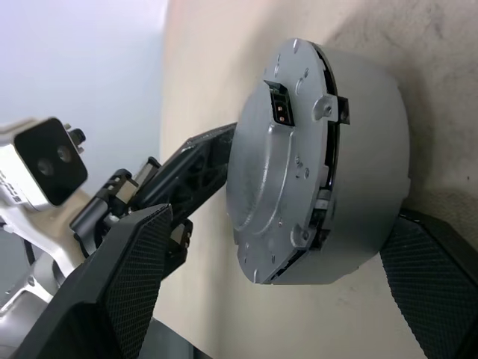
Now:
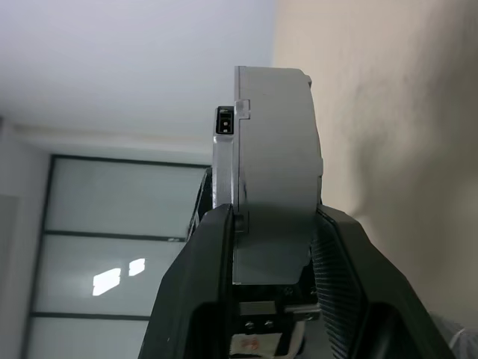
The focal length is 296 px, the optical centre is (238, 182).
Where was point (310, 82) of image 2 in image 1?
moved
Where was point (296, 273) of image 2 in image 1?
on the gripper
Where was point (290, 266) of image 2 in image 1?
on the gripper
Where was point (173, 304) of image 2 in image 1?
on the gripper
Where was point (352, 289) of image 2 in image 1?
on the gripper
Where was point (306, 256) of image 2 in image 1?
on the gripper
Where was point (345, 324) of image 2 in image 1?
on the gripper
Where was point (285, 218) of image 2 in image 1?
moved
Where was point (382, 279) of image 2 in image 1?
on the gripper
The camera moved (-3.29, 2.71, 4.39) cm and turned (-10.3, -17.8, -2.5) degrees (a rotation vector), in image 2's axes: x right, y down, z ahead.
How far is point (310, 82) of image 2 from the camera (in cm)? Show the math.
Match in image 1: it moved, so can't triangulate
Estimated depth ≈ 10.7 cm
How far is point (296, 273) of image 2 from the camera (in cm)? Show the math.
Match in image 1: it moves with the camera, so can't triangulate
Estimated depth ≈ 10.6 cm
